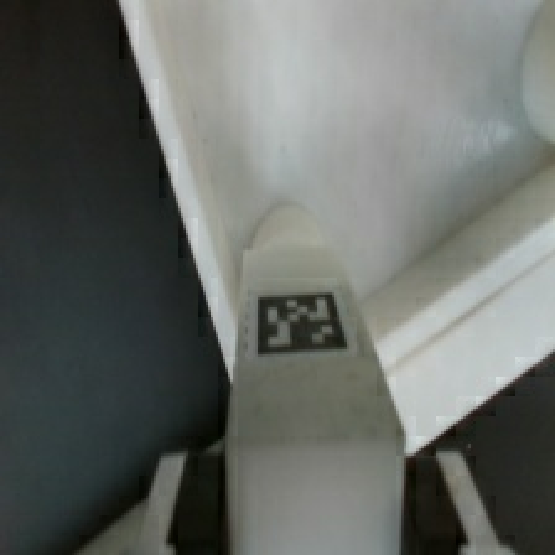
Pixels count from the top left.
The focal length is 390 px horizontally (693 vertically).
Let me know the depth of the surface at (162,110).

Somewhere near 12.1 centimetres.

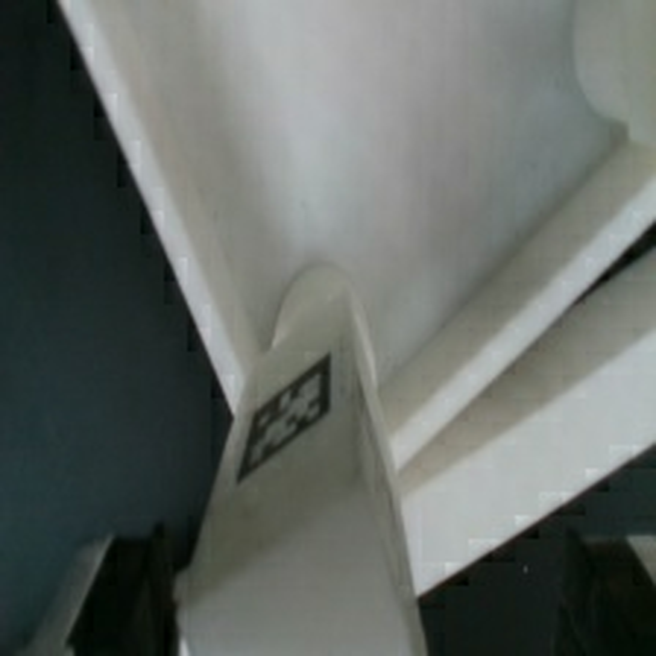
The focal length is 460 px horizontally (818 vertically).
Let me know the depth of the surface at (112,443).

Somewhere near 17.2 centimetres.

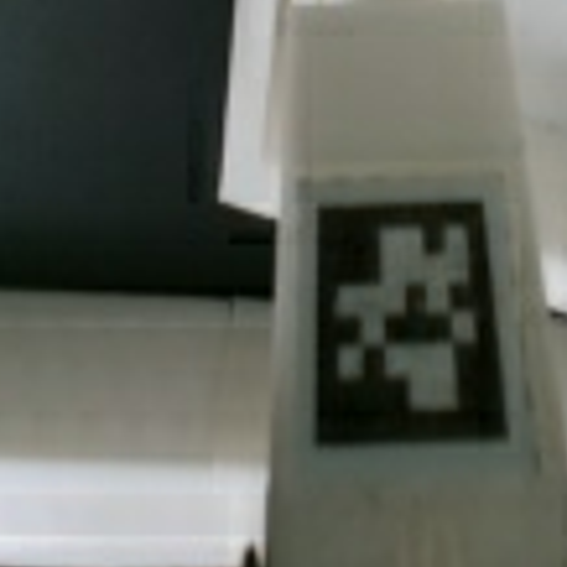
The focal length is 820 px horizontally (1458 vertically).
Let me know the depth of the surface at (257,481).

Somewhere near 17.9 centimetres.

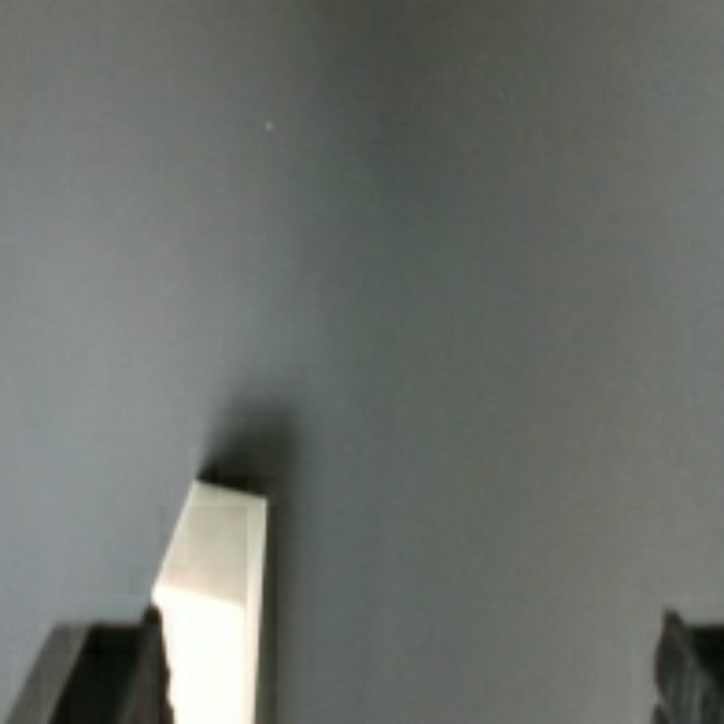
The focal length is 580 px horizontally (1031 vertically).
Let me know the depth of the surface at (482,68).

Somewhere near 14.0 centimetres.

